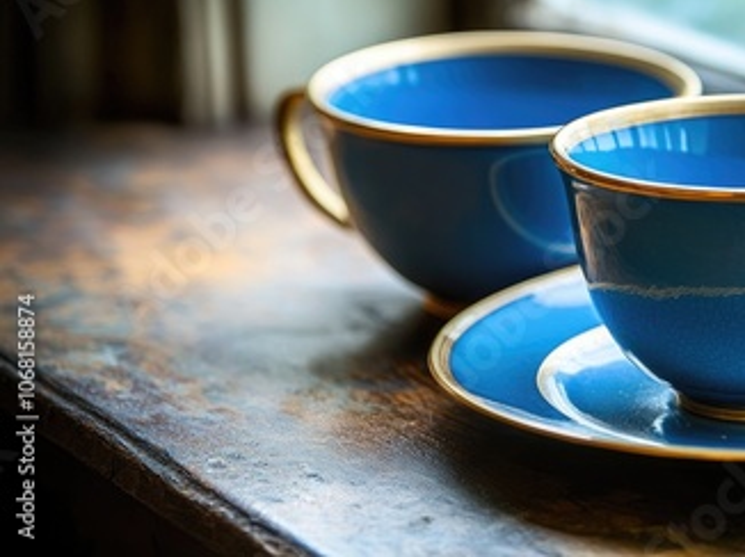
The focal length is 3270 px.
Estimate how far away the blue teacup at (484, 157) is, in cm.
88.9
